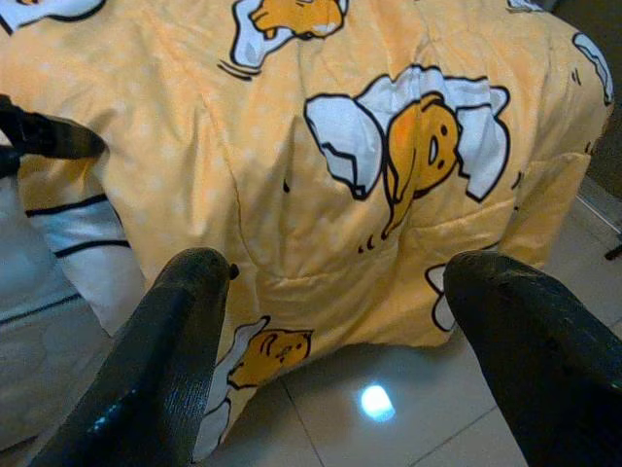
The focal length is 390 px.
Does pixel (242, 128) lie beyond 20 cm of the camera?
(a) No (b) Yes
b
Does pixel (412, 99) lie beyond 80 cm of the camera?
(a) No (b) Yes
a
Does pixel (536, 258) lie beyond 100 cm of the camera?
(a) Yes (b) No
b
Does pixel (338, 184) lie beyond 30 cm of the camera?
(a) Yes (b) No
a
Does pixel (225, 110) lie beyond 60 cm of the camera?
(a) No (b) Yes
a
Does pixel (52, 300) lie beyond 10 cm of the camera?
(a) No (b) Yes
b
